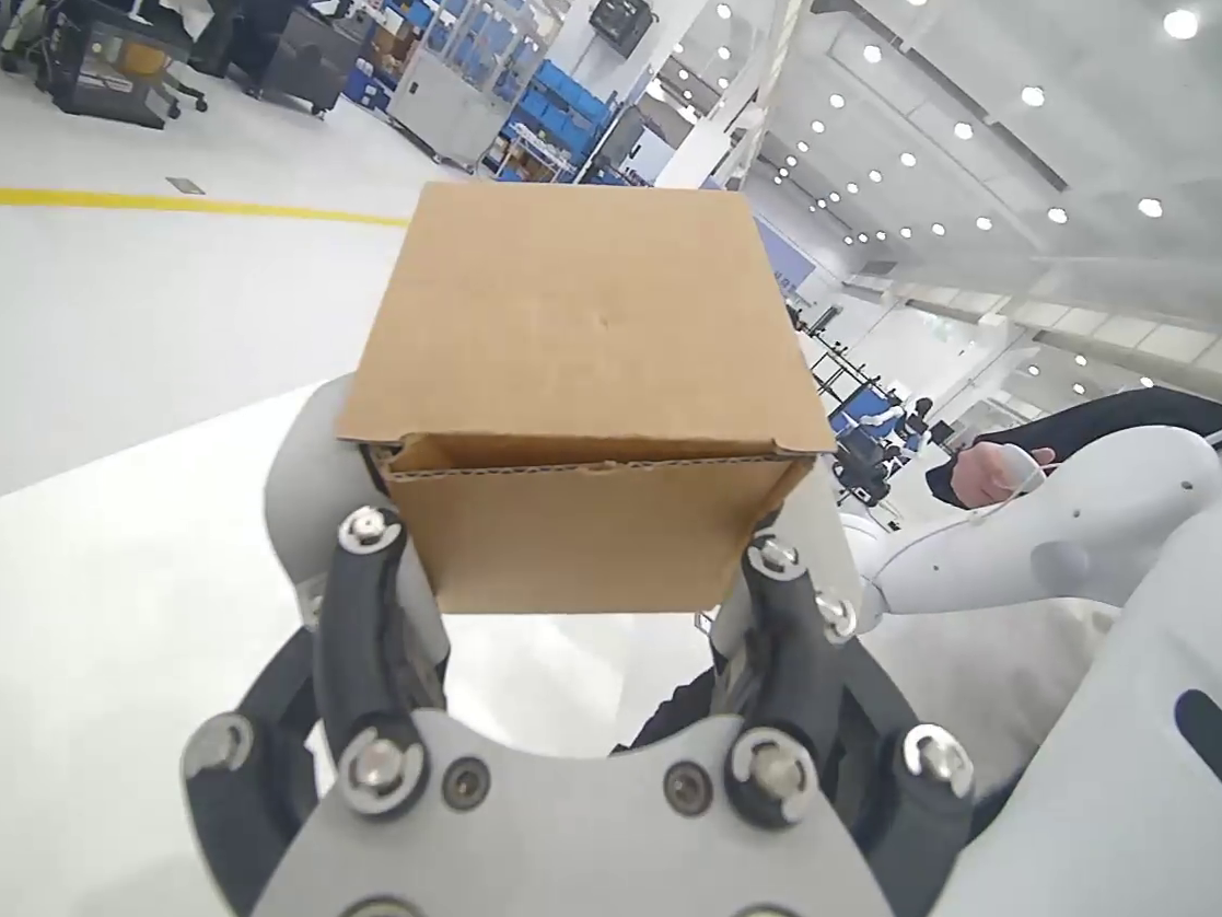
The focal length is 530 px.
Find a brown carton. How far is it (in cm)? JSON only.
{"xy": [593, 351], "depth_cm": 10.0}
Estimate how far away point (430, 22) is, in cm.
527.6
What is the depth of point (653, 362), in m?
0.099
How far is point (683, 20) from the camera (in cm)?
606.9
